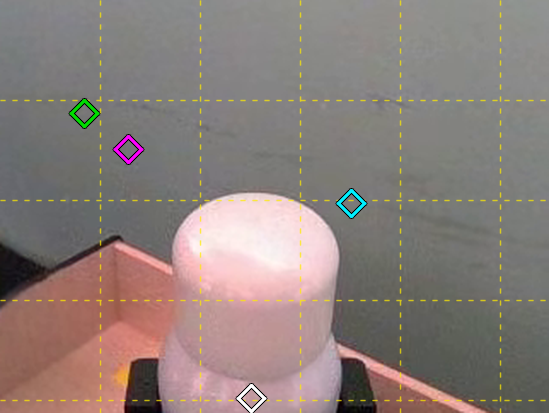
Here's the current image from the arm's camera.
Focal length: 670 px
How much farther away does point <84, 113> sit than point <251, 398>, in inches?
~14.2 inches
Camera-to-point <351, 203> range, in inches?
~15.4 inches
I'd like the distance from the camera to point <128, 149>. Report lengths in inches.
~19.0 inches
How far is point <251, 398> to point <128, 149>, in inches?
~14.6 inches
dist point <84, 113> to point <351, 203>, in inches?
~8.9 inches
